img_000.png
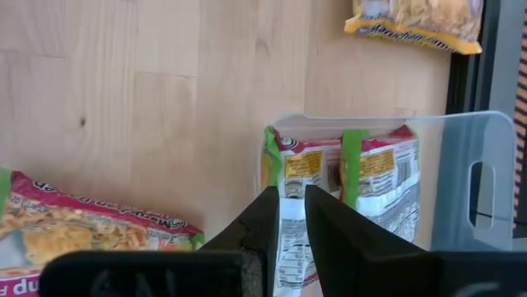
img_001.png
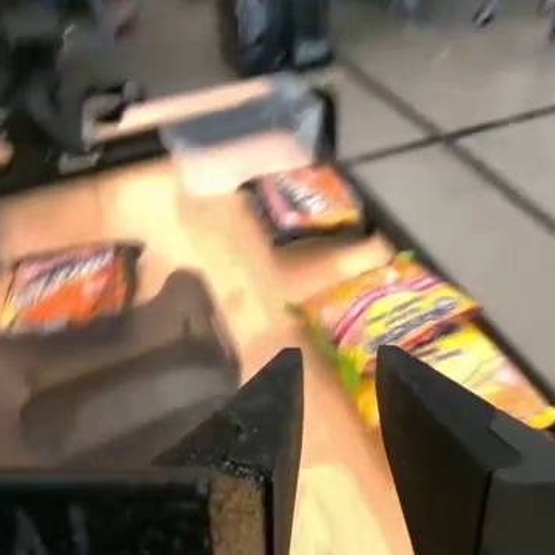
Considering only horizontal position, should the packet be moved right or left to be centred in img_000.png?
Left

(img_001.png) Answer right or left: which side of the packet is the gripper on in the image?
Right

